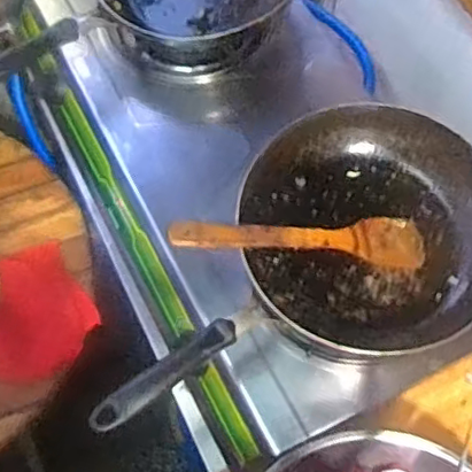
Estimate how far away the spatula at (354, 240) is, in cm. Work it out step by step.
Edge pixels: (171, 224), (425, 251)
Real span ≈ 26.6 cm
Span in pixels = √((425 − 171)² + (251 − 224)²) = 255 px
Focal length ≈ 680 px
Distance = focal length × real span ÷ span in pixels = 680 × 26.6 ÷ 255 = 70.9 cm
